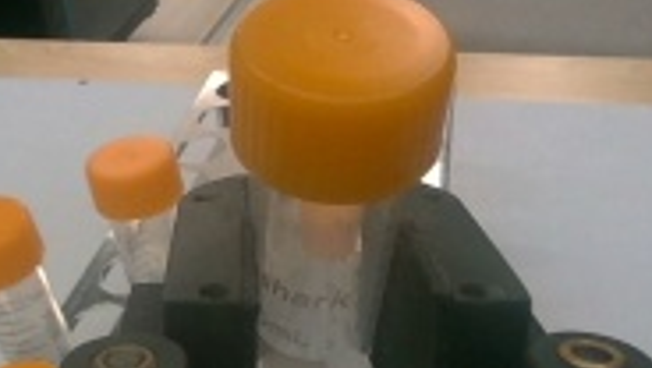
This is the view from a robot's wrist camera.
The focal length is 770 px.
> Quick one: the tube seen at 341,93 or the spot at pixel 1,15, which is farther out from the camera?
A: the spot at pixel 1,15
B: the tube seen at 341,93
A: the spot at pixel 1,15
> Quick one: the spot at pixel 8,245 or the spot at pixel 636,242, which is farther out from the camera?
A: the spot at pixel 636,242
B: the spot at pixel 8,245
A: the spot at pixel 636,242
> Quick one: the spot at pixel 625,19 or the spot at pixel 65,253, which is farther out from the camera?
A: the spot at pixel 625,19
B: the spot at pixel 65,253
A: the spot at pixel 625,19
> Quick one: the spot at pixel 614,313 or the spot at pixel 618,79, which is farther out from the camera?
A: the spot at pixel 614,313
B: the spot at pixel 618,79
B: the spot at pixel 618,79
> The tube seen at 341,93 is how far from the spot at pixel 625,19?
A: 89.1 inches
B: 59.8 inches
A: 89.1 inches
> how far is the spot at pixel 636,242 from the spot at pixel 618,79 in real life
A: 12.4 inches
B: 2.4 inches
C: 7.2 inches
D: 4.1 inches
C: 7.2 inches
